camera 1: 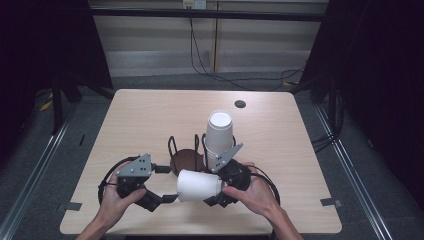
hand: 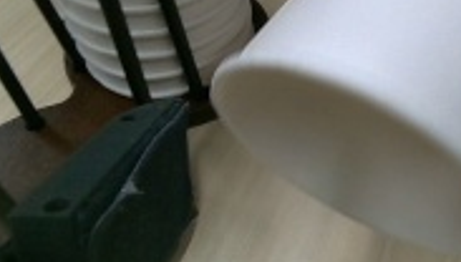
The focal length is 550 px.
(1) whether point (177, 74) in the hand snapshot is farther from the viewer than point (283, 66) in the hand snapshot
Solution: yes
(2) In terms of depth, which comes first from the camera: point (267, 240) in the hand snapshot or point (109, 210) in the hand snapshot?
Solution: point (109, 210) in the hand snapshot
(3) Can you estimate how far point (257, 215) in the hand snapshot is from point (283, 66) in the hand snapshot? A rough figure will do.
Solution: 148 millimeters
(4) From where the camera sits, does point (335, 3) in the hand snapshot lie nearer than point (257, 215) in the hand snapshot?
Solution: yes
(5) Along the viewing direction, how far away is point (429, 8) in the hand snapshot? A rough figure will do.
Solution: 106 millimeters
